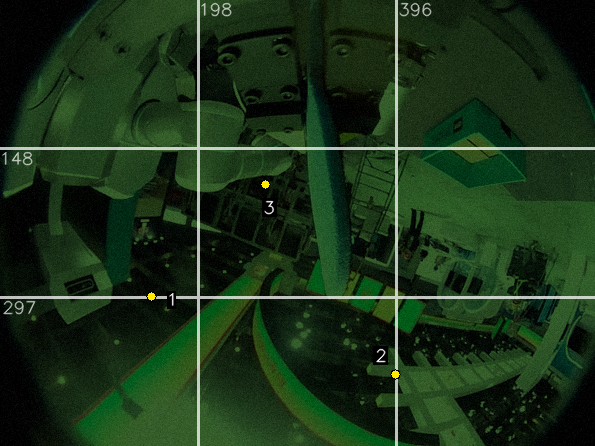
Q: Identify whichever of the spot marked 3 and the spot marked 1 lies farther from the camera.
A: The spot marked 1.
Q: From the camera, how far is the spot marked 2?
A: 3.98 metres.
